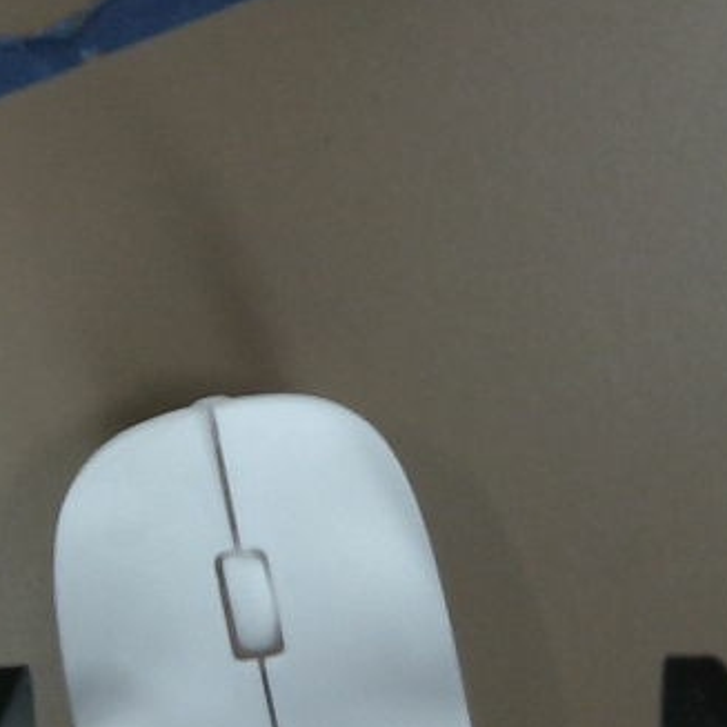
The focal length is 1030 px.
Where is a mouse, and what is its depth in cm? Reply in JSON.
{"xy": [263, 676], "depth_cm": 14.9}
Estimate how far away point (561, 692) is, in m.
0.179
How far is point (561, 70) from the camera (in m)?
0.163
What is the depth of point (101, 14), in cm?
15.6
